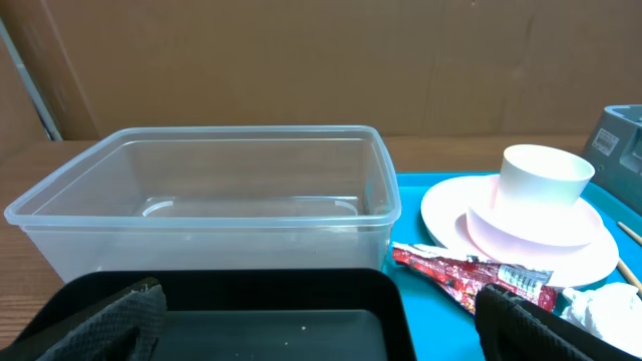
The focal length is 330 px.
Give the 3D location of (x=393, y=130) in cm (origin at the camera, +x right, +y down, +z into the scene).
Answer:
(13.3, -9.5, 60.8)

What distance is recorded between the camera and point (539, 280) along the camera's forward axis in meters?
0.27

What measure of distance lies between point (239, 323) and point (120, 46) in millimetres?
529

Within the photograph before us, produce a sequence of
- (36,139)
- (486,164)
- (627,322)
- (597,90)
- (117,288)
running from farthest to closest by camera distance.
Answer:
(36,139) → (597,90) → (486,164) → (117,288) → (627,322)

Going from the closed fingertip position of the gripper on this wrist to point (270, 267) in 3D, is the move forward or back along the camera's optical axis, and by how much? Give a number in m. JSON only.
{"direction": "forward", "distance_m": 0.179}

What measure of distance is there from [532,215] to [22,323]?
465 millimetres

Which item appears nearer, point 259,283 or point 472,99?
point 259,283

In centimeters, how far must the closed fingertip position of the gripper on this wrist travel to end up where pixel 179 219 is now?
18.5

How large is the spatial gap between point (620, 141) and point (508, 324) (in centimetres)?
46.2

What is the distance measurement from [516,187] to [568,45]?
37.4 centimetres

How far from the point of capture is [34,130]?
62.5 cm

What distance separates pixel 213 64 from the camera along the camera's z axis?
562 millimetres

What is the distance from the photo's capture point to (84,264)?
0.910 ft

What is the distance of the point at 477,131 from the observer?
0.60 m

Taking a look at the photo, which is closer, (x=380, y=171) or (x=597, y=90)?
(x=380, y=171)

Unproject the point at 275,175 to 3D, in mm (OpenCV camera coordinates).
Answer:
(-60, -7, 419)

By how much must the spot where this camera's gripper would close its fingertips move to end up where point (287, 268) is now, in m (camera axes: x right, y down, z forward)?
(-0.028, 0.039, 0.179)

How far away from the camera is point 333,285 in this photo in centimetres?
26.9

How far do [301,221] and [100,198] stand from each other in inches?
9.76

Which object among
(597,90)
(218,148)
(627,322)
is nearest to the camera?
(627,322)

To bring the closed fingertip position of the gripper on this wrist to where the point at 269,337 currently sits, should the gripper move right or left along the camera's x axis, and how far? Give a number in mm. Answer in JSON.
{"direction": "left", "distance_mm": 42}

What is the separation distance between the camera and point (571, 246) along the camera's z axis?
0.27 metres

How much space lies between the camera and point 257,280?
0.27 m

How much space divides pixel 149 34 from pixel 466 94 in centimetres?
55.1

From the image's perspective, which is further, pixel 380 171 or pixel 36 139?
pixel 36 139

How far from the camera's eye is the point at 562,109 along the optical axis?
57.6 centimetres

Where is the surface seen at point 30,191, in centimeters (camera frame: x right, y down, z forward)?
(-25.0, 0.8, 27.6)
